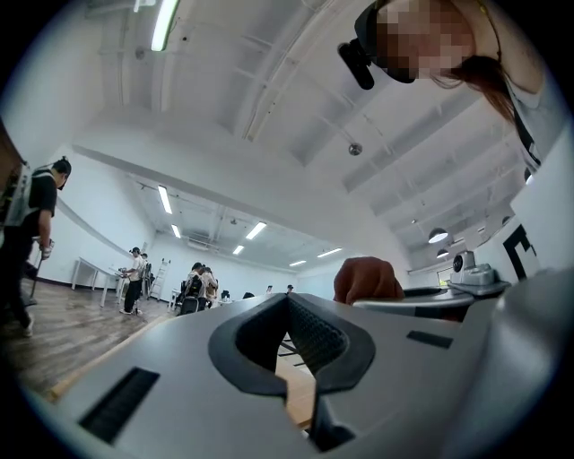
**Question:** How far apart, point to point, are pixel [259, 201] and pixel [227, 256]? (Unit: meters) Leave out the unit.
**Answer:** 5.09

**Question:** How far is pixel [334, 135] from where the picture was taken? (Unit: meters) Leave out the unit.
**Answer:** 2.15

**Question:** If you stretched a string from pixel [199, 135] straight to pixel [334, 135], how long would it be? (Unit: meters) Leave out the unit.
**Answer:** 2.33

**Question:** What's the camera depth reading for pixel [199, 135]? (Unit: meters) Leave out the unit.
**Answer:** 1.75

**Question:** What's the distance to pixel [238, 160] from the camera position? (Unit: meters) Leave out the unit.
**Answer:** 1.97

**Question:** I want the depth gap: how far behind pixel [259, 201] is pixel [227, 256]? (Unit: meters) Leave out the unit.
**Answer:** 4.14

**Question:** Of pixel [373, 236] and pixel [217, 264], which one is farther from the camera?
**Answer:** pixel [217, 264]

